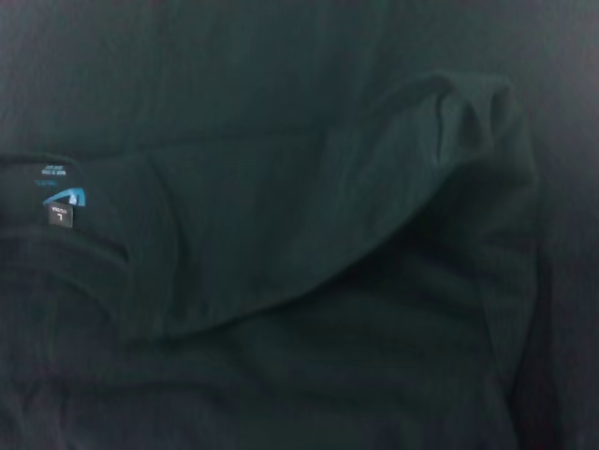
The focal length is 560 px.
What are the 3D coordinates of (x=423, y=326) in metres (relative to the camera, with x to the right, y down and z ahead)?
(0.048, 0.040, 0.230)

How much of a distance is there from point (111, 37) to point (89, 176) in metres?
0.109

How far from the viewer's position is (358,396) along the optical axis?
23.2 centimetres

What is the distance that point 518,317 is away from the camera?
21.7cm

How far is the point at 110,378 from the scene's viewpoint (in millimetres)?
288

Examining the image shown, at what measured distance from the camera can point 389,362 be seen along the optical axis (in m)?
0.231

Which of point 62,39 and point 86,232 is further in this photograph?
point 62,39

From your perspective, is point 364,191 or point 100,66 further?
point 100,66

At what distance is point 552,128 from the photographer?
23.9cm

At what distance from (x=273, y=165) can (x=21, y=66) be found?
25.6 cm

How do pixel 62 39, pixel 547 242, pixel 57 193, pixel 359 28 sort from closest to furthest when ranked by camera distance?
pixel 547 242 < pixel 359 28 < pixel 57 193 < pixel 62 39

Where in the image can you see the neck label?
(61,199)

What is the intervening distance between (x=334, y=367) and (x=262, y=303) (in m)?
0.048

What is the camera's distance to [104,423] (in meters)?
0.280

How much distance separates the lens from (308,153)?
28.7 cm

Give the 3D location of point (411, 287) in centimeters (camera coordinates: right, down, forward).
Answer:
(4.5, 2.5, 23.8)

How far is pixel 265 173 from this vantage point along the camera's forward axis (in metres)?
0.294

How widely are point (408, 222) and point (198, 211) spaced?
0.385ft
